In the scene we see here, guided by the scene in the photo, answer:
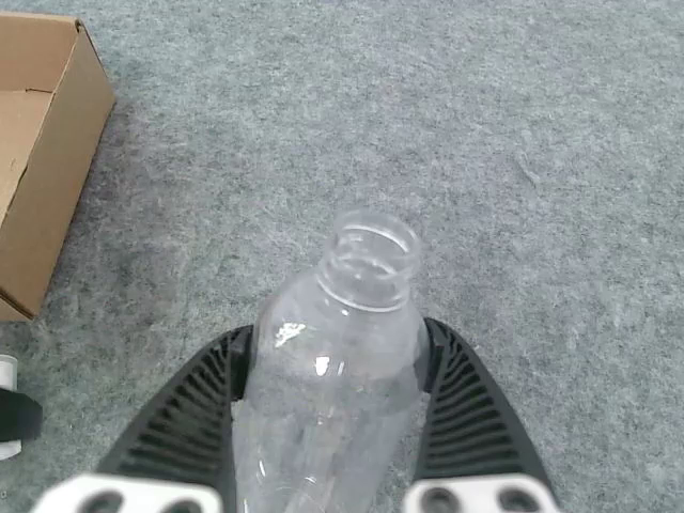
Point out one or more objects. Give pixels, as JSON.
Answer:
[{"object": "uncapped bottle", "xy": [342, 397]}]

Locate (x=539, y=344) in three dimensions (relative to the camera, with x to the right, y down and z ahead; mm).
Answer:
(106, 50, 275)

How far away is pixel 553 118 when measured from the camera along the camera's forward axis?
38.0 centimetres

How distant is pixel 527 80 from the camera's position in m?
0.403

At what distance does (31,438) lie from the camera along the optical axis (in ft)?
0.712

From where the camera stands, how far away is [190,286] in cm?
27.2

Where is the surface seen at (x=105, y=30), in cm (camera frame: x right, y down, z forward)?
(-19.8, -18.2, 38.8)

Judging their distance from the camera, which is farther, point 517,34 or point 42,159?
point 517,34

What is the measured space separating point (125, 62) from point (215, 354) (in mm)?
338

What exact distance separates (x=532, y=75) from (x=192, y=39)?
283 millimetres

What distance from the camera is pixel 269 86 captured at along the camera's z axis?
0.373 m

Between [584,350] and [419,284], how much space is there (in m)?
0.099

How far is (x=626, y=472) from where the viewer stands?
9.51 inches

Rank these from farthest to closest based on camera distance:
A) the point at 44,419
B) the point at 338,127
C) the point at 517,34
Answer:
the point at 517,34 → the point at 338,127 → the point at 44,419

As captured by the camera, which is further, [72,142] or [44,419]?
[72,142]

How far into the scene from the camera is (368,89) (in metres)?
0.384

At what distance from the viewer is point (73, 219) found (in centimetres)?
28.7

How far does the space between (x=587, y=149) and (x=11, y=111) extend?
401 millimetres
